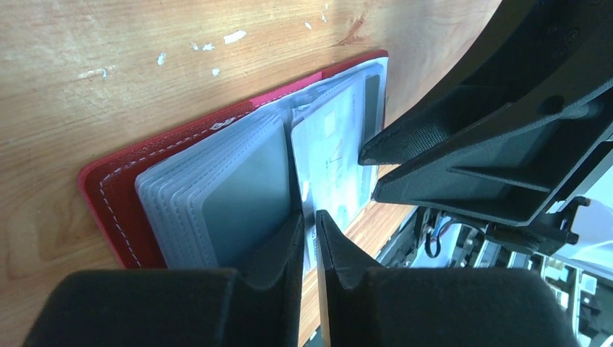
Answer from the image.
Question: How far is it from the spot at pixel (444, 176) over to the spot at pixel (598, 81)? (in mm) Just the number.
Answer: 65

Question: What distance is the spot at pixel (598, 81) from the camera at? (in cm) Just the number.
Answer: 11.4

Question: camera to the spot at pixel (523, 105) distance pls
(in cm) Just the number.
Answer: 13.0

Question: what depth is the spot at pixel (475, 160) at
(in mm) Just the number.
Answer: 145

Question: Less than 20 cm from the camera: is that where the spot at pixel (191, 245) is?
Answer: yep

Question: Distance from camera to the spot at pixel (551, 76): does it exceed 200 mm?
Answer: nope

